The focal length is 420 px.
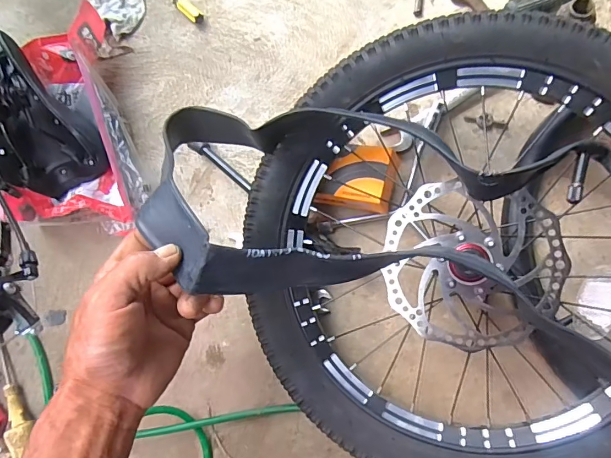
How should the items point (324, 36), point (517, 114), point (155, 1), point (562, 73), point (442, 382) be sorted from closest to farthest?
point (562, 73)
point (442, 382)
point (517, 114)
point (324, 36)
point (155, 1)

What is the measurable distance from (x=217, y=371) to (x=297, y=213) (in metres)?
0.220

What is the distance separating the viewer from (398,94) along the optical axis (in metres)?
0.419

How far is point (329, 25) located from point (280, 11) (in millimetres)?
78

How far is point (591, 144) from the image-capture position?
0.302 metres

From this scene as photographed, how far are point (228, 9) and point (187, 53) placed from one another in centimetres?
9.1

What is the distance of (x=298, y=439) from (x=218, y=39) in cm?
54.7

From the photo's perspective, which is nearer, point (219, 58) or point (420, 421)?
point (420, 421)

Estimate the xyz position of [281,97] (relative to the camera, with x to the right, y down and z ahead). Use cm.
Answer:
(-3.3, -18.0, 58.2)

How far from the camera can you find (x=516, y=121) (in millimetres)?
519

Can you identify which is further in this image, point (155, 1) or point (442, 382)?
point (155, 1)

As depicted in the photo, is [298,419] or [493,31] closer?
[493,31]

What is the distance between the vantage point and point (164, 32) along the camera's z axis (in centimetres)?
64.8

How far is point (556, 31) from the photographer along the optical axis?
0.363 m

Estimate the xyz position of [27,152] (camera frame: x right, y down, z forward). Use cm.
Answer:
(-38.0, -10.5, 58.6)

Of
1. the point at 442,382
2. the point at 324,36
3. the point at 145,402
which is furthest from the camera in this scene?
the point at 324,36

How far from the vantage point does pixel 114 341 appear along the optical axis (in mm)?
272

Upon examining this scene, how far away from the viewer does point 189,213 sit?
313 millimetres

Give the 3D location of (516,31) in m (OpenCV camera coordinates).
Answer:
(0.185, -0.174, 0.371)

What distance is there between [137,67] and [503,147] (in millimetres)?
529

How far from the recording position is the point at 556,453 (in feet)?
1.232

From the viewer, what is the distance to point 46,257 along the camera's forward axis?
0.595 meters

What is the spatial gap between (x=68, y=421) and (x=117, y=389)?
0.032m
